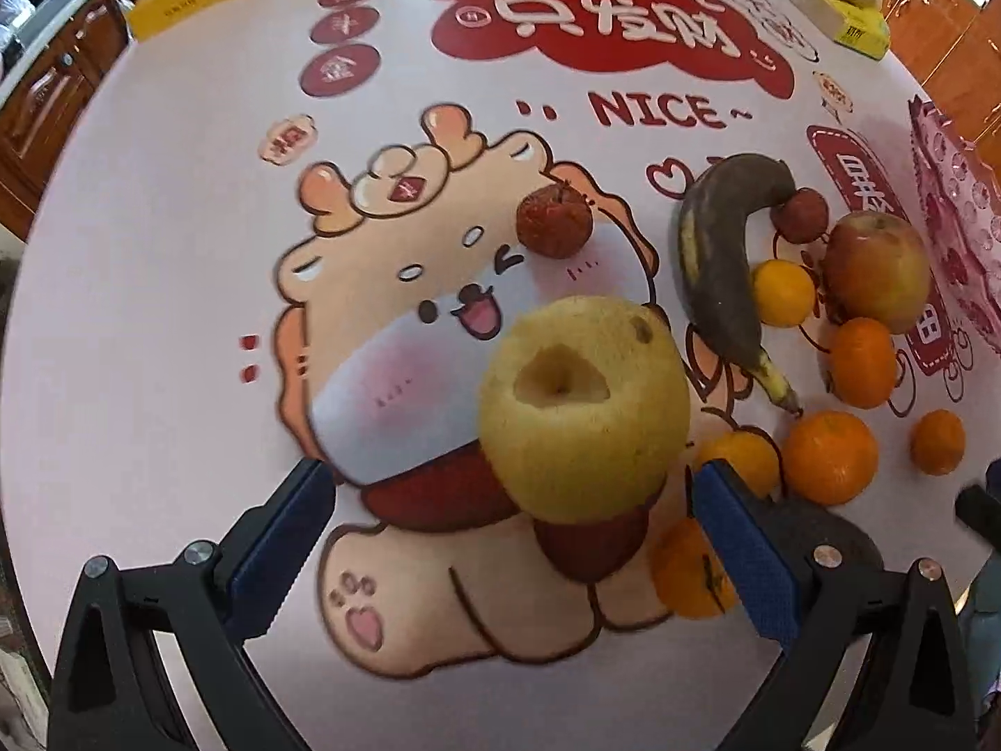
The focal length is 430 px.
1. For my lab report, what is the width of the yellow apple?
My estimate is 6.2 centimeters.
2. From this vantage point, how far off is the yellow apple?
11.0 centimeters.
